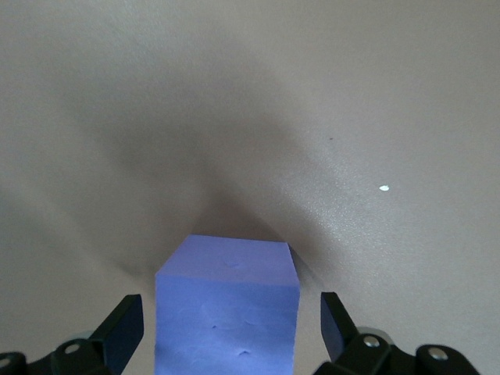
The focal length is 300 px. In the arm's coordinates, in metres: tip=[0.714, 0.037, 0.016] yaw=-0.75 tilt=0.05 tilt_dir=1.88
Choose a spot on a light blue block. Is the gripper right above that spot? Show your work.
Light blue block: pixel (228, 292)
Spot straight below the gripper: (232, 298)
Offset right in the picture ≈ 0.003 m
Offset up in the picture ≈ 0.022 m
Picture right, in the arm's axes = (cos(yaw), sin(yaw)) = (cos(-0.75), sin(-0.75)) = (0.732, -0.682)
Picture up, in the arm's axes = (-sin(yaw), cos(yaw)) = (0.682, 0.732)
Move = offset right · picture right + offset up · picture up = 0.003 · (0.732, -0.682) + 0.022 · (0.682, 0.732) = (0.017, 0.014) m
Target = tip + move = (0.714, 0.037) + (0.017, 0.014) = (0.731, 0.051) m
Length of the move = √(0.017² + 0.014²) = 0.022 m
Lined up (within 0.02 m)? 0.022 ≥ 0.02, so no
